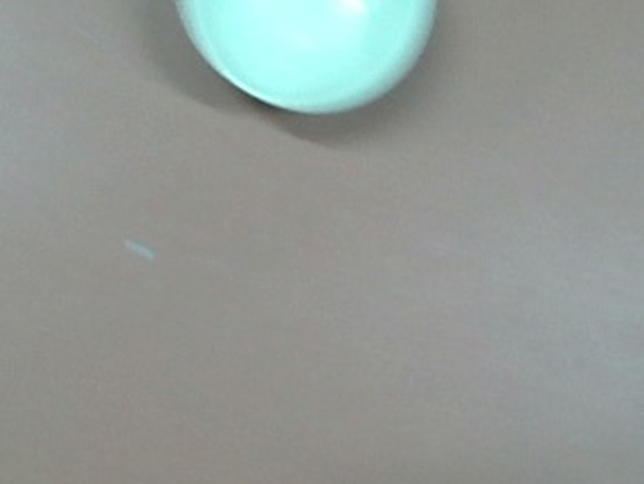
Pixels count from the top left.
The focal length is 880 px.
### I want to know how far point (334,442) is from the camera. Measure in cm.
54.6 cm

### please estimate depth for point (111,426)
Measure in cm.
52.7 cm

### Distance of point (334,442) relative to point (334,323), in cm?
7.6 cm

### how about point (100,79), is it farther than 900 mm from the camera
no

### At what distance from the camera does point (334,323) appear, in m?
0.549 m

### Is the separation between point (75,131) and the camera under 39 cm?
no

